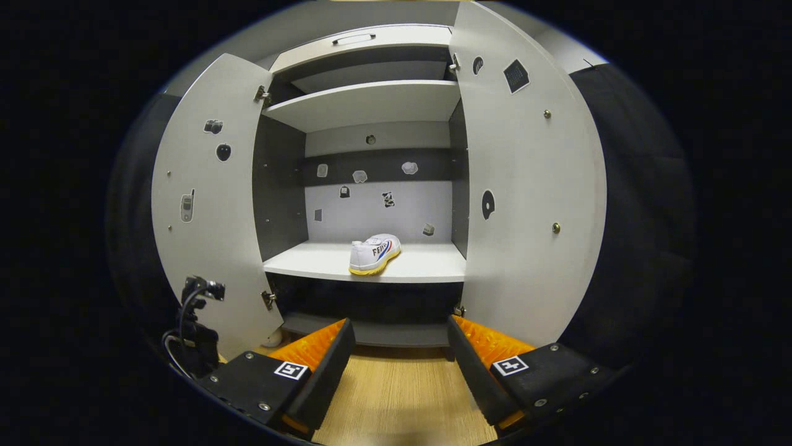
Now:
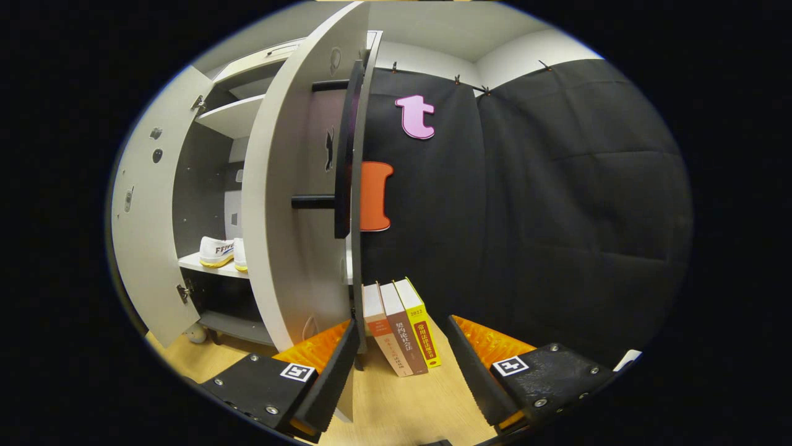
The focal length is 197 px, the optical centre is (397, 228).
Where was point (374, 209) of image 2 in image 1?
hidden
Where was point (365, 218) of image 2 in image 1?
hidden
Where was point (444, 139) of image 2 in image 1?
hidden
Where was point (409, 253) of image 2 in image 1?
hidden
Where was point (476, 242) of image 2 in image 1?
hidden
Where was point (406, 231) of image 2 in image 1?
hidden
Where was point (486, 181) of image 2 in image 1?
hidden
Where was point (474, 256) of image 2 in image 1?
hidden
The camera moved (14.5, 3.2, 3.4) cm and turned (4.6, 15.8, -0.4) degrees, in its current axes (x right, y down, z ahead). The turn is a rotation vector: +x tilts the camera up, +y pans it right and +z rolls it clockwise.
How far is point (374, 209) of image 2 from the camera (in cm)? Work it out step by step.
Same point in image 1: hidden, so can't triangulate
Estimated depth ≈ 75.8 cm
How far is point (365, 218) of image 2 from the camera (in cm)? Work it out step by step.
Same point in image 1: hidden, so can't triangulate
Estimated depth ≈ 75.4 cm
